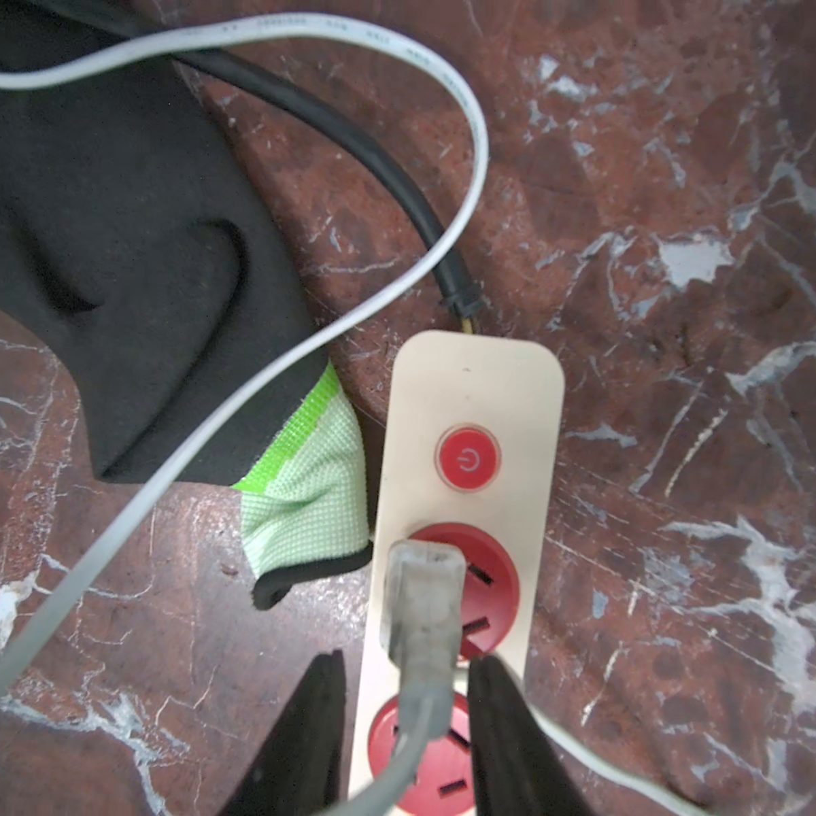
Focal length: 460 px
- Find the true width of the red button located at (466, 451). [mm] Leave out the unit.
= 16
